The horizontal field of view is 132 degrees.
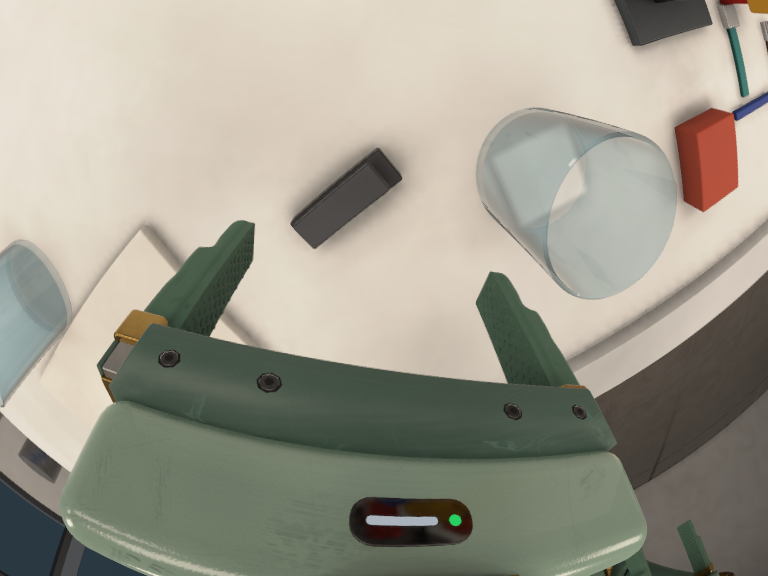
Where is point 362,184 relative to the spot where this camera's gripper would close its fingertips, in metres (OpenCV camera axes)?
(-0.008, -0.053, 0.047)

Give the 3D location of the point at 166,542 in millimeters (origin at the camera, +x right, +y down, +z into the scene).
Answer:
(-28, 33, 28)

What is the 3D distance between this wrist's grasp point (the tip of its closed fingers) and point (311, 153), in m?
0.107

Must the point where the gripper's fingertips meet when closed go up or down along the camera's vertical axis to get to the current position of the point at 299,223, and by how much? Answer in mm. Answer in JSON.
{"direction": "up", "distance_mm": 31}

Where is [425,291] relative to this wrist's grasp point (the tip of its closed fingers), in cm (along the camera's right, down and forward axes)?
(3.9, 1.4, 12.0)

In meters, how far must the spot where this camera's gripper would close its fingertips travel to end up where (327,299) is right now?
0.128

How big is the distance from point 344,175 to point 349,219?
3.0 centimetres

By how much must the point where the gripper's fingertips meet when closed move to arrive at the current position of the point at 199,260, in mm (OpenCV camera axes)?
(-59, 1, -49)

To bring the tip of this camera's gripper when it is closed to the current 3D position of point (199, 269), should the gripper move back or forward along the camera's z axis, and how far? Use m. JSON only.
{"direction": "back", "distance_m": 0.053}

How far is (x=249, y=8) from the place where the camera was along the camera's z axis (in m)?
0.149

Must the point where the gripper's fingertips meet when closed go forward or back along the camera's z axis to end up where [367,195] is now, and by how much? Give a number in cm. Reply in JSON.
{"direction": "forward", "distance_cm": 5.1}

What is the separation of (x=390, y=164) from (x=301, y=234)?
7.4 centimetres

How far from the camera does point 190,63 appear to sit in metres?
0.165

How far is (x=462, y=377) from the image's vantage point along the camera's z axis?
331 mm

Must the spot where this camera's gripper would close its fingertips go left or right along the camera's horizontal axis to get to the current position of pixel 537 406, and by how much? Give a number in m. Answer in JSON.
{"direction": "right", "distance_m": 0.040}

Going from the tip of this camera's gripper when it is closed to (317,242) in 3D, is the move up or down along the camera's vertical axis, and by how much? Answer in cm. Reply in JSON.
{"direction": "up", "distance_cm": 2.0}

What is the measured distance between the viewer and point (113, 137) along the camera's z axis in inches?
7.19

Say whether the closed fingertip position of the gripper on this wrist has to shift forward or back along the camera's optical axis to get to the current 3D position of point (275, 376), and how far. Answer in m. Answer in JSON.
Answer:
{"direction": "back", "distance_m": 0.094}

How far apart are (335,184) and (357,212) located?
0.079 ft

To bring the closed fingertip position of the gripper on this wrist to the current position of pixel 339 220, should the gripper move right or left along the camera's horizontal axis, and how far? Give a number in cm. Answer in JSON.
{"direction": "left", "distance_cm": 2.4}
